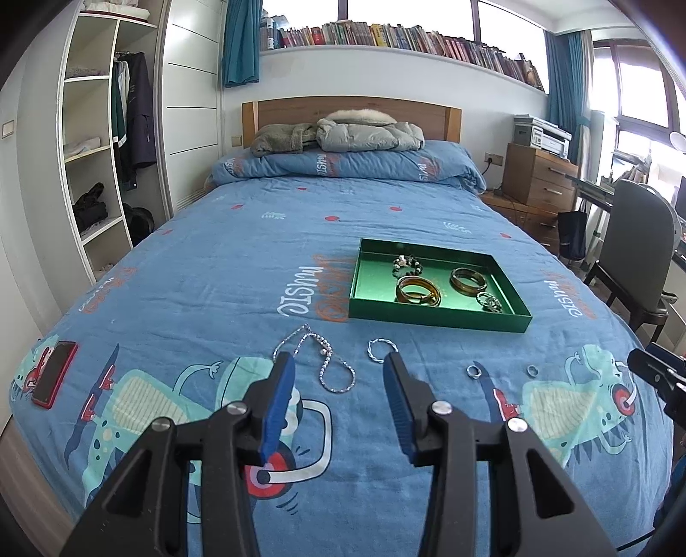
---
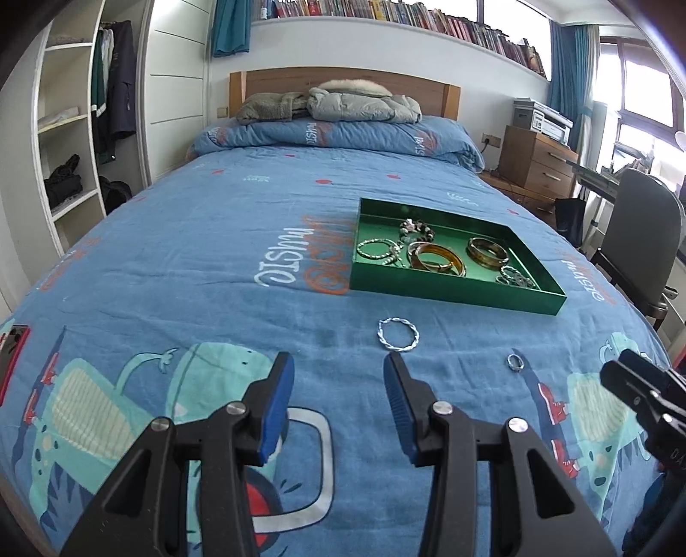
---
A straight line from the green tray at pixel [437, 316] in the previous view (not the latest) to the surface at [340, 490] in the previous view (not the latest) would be 266 millimetres long.
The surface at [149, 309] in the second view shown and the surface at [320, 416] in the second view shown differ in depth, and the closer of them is the surface at [320, 416] in the second view shown.
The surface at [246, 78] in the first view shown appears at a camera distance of 1317 millimetres.
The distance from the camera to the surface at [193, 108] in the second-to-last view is 1218 millimetres.
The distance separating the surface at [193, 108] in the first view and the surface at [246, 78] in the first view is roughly 437 millimetres.
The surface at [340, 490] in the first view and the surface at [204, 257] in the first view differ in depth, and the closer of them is the surface at [340, 490] in the first view.
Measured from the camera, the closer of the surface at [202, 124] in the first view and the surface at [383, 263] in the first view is the surface at [383, 263] in the first view.
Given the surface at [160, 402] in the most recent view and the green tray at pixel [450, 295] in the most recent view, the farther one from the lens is the green tray at pixel [450, 295] in the most recent view.
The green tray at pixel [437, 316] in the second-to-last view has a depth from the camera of 362 millimetres.
